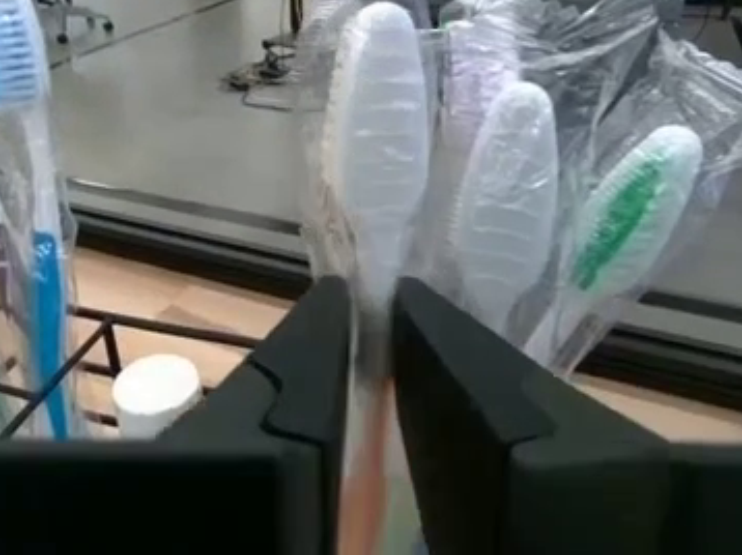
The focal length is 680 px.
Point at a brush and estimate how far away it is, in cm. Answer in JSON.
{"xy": [504, 206], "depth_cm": 9.7}
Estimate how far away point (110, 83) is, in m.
3.62
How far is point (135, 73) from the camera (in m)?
3.79
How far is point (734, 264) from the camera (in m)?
1.91
